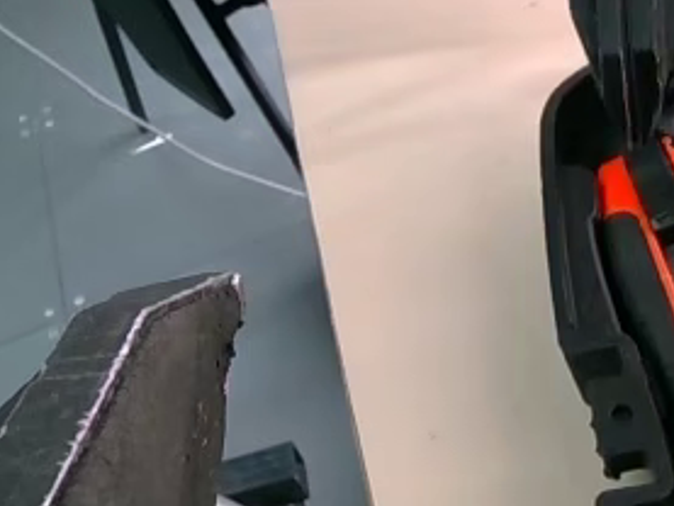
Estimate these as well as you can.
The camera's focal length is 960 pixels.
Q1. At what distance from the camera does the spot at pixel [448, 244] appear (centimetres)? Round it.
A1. Approximately 29 centimetres.

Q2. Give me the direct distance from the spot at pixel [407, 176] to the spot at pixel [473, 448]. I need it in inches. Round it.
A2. approx 4 inches

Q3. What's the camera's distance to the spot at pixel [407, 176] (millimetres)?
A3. Around 312 millimetres.

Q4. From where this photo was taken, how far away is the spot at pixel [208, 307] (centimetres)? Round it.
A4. Roughly 9 centimetres from the viewpoint.

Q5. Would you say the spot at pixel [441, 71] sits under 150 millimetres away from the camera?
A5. No

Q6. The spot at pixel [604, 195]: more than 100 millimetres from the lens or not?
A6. Yes

